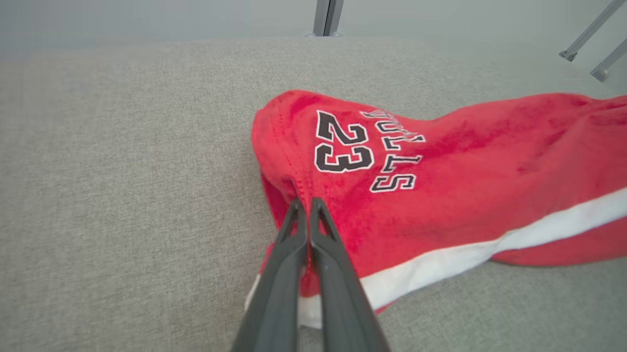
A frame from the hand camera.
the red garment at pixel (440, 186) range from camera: 0.137 m
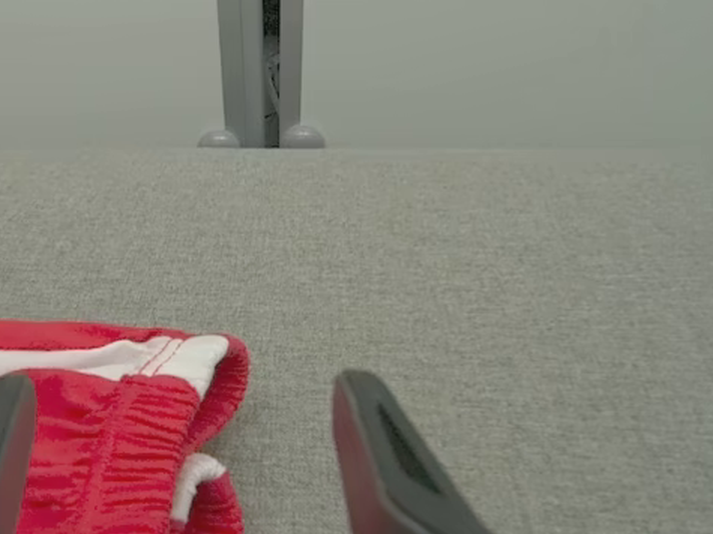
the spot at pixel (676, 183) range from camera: 0.359 m
